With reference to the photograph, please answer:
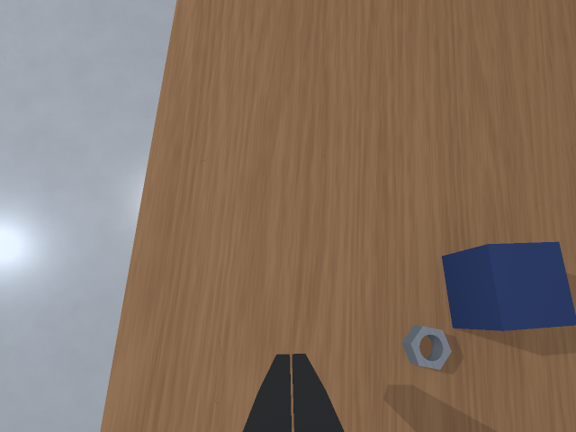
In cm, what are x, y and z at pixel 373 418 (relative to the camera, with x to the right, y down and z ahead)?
(4.3, 10.0, 19.2)

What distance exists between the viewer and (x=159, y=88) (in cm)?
92.1

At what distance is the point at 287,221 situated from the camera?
0.209 m

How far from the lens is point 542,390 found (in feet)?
0.691

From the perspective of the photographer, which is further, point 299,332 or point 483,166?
point 483,166

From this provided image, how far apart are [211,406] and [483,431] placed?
5.50 inches

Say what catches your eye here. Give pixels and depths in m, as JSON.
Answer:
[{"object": "nut", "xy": [437, 346], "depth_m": 0.201}, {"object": "block", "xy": [508, 287], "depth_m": 0.179}]

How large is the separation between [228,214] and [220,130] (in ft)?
0.159

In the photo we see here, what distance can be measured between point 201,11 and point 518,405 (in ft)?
0.932

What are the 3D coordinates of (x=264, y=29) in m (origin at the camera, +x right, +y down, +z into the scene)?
(-0.015, -0.114, 0.236)

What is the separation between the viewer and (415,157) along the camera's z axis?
233 millimetres

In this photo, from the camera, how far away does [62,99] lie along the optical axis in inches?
34.42

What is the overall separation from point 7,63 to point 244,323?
3.264 feet

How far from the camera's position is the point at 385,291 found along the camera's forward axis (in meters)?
0.209

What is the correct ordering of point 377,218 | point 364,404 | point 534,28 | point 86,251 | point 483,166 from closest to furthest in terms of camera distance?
point 364,404
point 377,218
point 483,166
point 534,28
point 86,251

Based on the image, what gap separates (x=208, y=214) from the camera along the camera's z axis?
203mm

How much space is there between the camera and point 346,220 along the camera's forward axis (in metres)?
0.215
